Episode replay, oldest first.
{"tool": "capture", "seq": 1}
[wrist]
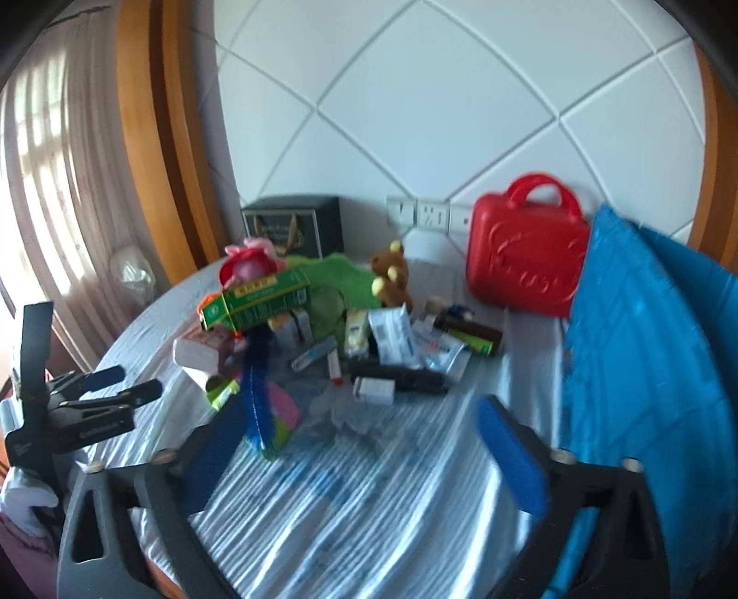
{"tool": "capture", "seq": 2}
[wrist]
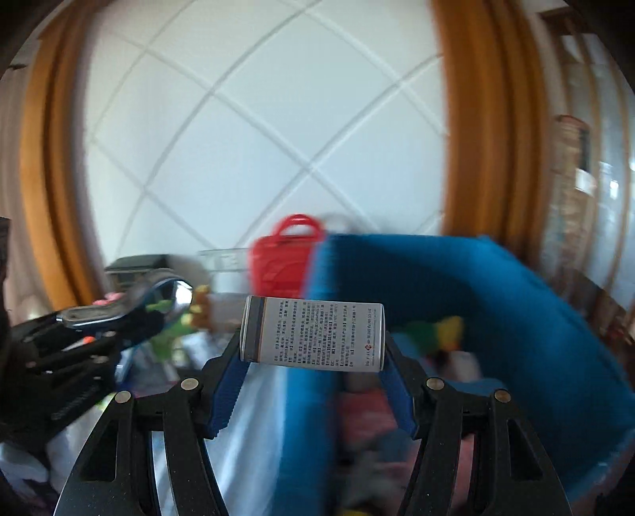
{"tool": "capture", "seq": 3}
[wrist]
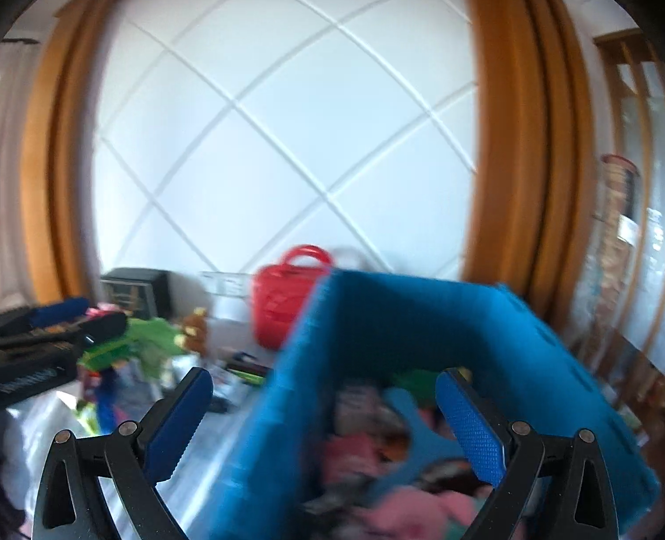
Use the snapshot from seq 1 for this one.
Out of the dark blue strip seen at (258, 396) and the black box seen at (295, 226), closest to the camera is the dark blue strip.
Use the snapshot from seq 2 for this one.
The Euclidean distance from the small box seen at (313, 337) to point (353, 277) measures 471 millimeters.
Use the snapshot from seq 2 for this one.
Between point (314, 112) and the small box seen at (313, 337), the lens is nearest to the small box seen at (313, 337).
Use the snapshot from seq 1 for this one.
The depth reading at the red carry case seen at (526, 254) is 468 millimeters.
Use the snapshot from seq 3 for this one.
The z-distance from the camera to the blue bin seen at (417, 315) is 565 millimeters.
